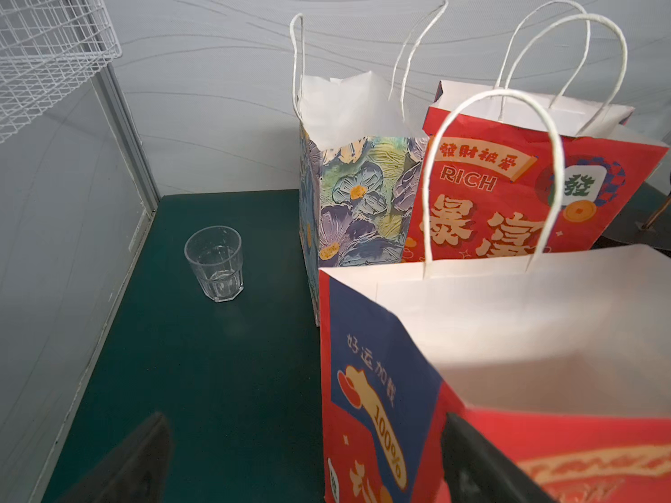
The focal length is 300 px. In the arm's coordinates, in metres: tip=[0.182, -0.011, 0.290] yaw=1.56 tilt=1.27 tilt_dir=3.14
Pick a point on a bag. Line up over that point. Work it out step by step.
Bag: pixel (491, 188)
Going straight down, the gripper lands: below the image
Error right in the image: about 0.210 m
Error up in the image: about 0.265 m
Image right, in the arm's axes = (cos(yaw), sin(yaw)) = (cos(1.56), sin(1.56)) = (0.011, 1.000)
Image up, in the arm's axes = (-sin(yaw), cos(yaw)) = (-1.000, 0.011)
Move = error right * image right + error up * image up = 0.210 * (0.011, 1.000) + 0.265 * (-1.000, 0.011) = (-0.263, 0.213) m
Goal = tip + move = (0.182, -0.011) + (-0.263, 0.213) = (-0.081, 0.202) m
Length of the move = sqrt((-0.263)^2 + 0.213^2) = 0.338 m
Lined up before moving (within 0.02 m)? 0.338 >= 0.02, so no
